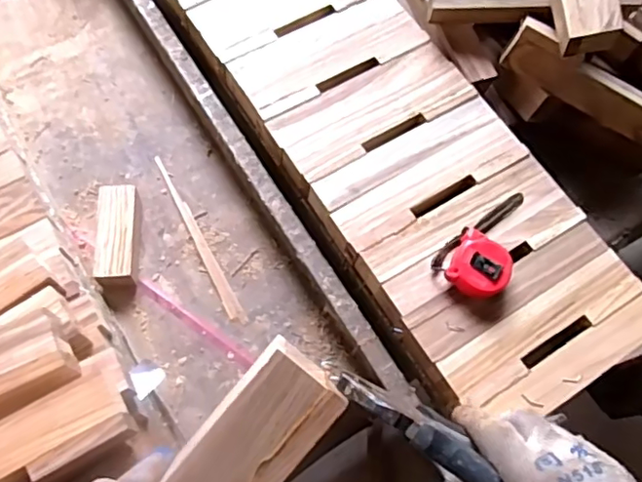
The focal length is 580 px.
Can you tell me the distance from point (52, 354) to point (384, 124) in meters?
0.441

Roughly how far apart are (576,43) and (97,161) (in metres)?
0.603

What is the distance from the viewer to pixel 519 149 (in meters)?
0.701

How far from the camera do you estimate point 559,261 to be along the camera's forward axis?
2.136 ft

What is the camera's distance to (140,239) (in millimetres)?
715

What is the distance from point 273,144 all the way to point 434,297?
0.265 m

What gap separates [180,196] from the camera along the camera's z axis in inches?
29.26

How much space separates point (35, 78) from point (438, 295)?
62.1 cm

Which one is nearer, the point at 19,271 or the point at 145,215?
the point at 19,271

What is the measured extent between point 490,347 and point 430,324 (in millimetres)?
66

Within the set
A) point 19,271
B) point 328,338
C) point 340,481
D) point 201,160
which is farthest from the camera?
point 340,481

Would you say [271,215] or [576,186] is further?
[576,186]

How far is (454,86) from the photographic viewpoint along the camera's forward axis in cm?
72.5

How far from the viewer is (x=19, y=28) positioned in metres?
0.822

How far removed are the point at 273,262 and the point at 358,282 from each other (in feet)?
0.374

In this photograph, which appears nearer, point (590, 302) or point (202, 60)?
point (590, 302)

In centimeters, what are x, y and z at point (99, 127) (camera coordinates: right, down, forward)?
(-30.1, -15.4, 77.6)

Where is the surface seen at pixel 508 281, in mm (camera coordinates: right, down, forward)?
(195, 42, 608)

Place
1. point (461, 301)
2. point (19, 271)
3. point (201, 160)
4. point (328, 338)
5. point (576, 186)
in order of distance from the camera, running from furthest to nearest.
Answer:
point (576, 186) > point (201, 160) > point (328, 338) > point (461, 301) > point (19, 271)

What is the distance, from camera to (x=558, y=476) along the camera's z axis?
1.087 feet

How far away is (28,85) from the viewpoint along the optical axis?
2.590ft

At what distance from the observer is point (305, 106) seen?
0.703 metres

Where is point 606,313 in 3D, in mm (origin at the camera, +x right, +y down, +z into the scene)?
(307, 78, 631)
